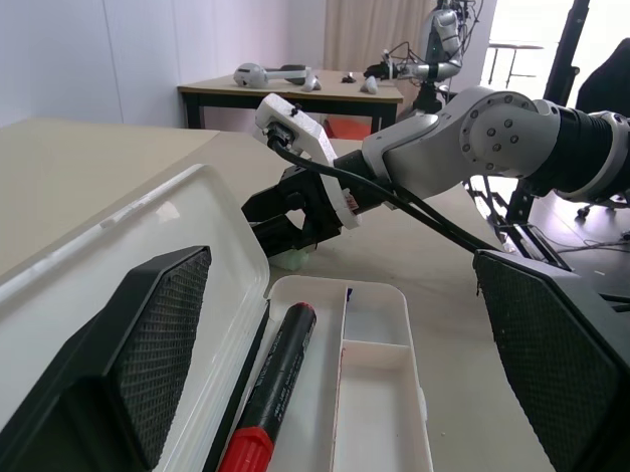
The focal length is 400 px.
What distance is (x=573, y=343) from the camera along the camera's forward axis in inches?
2.51

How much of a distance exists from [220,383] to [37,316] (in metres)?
0.100

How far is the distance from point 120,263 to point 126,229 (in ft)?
0.053

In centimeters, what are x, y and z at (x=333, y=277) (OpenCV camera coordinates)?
(1.4, 3.2, 30.9)

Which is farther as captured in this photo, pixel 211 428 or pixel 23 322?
pixel 211 428

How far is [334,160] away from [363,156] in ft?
0.074

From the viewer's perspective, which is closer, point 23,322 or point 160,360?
point 160,360

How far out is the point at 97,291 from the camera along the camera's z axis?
0.143m

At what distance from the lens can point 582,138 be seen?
269 mm

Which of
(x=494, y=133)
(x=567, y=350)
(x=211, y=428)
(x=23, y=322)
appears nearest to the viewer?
(x=567, y=350)

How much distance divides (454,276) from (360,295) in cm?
8.5

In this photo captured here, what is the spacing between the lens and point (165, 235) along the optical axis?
0.189 metres

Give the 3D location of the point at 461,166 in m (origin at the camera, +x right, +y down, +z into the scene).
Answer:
(0.105, -0.050, 0.282)

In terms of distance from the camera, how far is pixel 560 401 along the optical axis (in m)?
0.067

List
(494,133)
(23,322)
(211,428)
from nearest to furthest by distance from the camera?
(23,322)
(211,428)
(494,133)

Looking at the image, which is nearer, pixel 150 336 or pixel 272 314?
pixel 150 336

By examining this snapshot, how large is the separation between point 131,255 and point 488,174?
0.240 m

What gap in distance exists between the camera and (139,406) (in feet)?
0.206

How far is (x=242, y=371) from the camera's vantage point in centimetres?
21.8

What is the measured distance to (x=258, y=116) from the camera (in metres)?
0.295

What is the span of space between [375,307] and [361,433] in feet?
0.328

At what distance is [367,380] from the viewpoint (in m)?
0.219

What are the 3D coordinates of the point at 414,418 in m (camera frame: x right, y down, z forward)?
(0.048, 0.088, 0.190)
